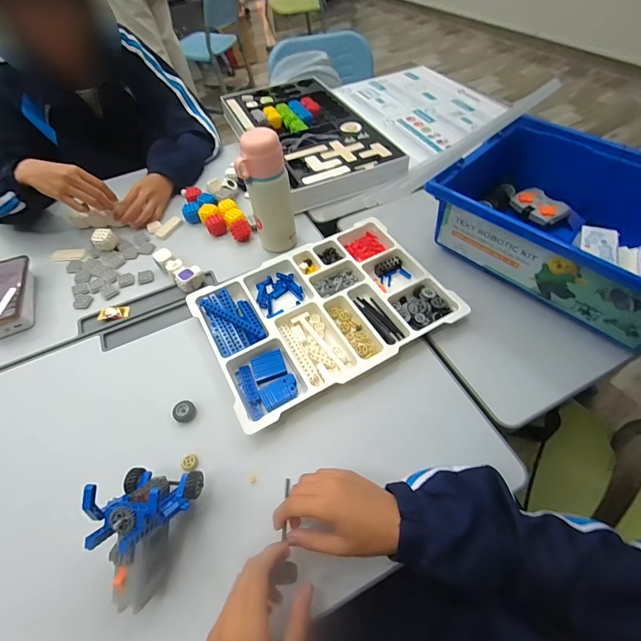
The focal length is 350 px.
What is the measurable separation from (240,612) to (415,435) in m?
0.290

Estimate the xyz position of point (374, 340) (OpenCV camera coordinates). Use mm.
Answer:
(82, 30, 526)

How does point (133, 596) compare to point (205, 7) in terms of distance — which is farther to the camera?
point (205, 7)

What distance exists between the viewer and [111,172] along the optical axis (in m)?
0.921

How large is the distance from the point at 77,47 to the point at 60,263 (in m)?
0.502

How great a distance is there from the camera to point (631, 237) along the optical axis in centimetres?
71.5

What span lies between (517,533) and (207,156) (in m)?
0.943

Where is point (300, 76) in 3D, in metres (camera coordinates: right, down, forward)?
(-0.062, -0.736, 1.048)

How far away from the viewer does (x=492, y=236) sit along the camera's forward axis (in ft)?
1.784

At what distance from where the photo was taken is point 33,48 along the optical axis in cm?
73.2

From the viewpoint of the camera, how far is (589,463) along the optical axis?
0.697 metres

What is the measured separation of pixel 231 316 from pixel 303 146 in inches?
19.27

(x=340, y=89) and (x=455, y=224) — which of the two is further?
(x=340, y=89)

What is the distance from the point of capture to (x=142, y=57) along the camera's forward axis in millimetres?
822

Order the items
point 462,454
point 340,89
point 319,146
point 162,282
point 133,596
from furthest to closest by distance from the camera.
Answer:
point 340,89 > point 319,146 > point 162,282 > point 462,454 > point 133,596

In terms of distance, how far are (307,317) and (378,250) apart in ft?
0.638

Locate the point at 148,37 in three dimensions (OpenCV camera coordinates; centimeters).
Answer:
(-84.7, -139.0, 170.5)

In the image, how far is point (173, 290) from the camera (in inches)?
24.92

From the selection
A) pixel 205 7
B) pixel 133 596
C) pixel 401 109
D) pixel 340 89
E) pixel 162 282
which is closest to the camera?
pixel 133 596

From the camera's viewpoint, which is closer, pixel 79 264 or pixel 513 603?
pixel 513 603

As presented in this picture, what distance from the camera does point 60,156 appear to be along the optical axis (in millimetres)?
837

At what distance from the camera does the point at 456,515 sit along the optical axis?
0.355 metres

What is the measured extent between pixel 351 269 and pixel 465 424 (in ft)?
1.003
